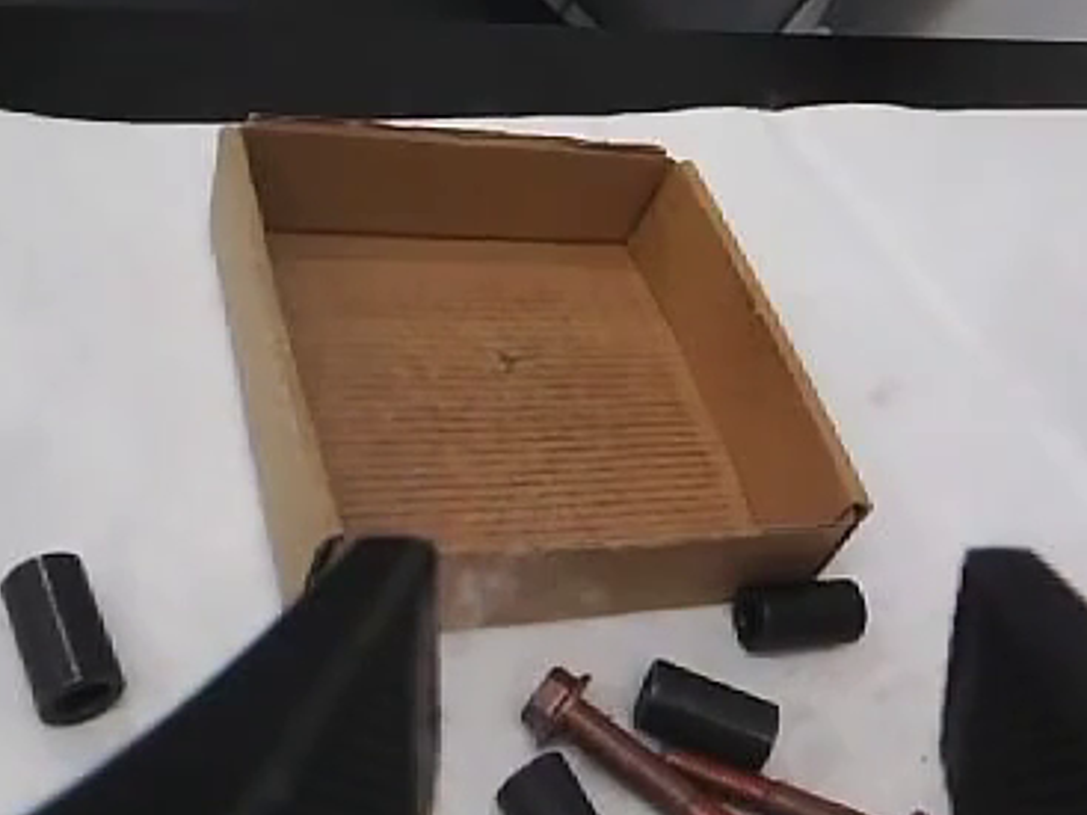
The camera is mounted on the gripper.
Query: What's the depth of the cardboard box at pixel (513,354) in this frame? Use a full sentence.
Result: The distance between the lens and the cardboard box at pixel (513,354) is 45.1 cm.
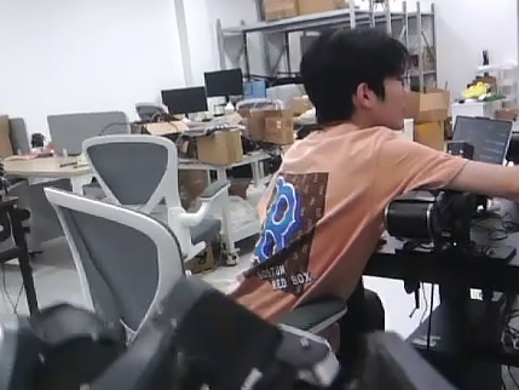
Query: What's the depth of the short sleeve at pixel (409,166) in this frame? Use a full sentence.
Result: The distance between the lens and the short sleeve at pixel (409,166) is 120.7 cm.
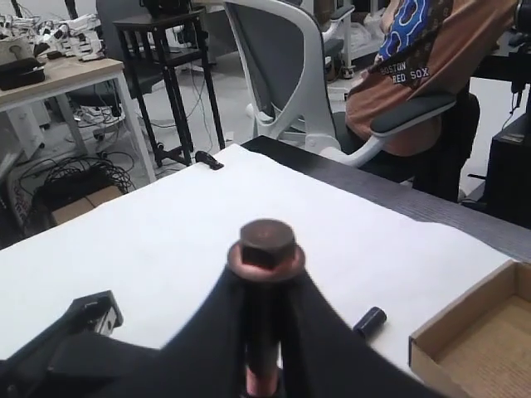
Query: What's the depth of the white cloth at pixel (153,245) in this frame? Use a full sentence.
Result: The distance between the lens and the white cloth at pixel (153,245) is 58.1 cm.
